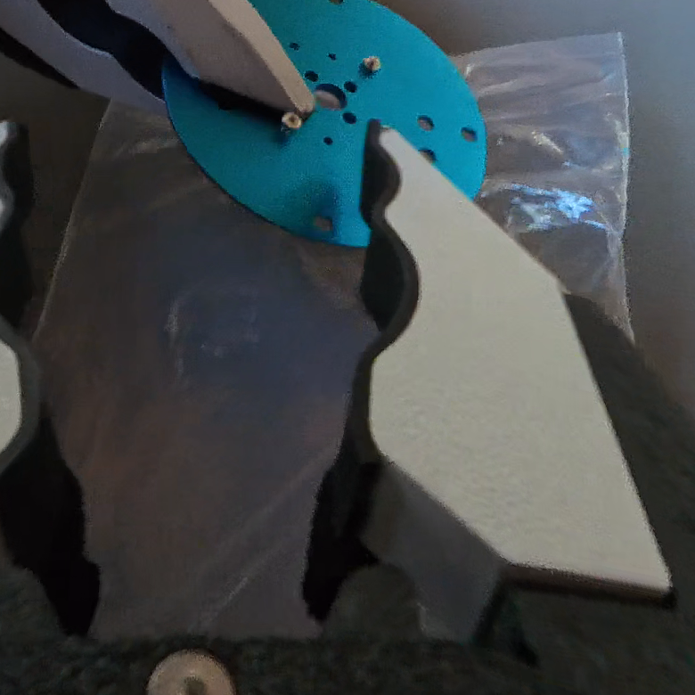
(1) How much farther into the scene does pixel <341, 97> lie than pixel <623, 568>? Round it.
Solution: Roughly 9cm farther from the camera.
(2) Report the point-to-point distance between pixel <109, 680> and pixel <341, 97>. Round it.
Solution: That's roughly 14cm.
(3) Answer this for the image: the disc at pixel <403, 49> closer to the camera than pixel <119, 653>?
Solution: no
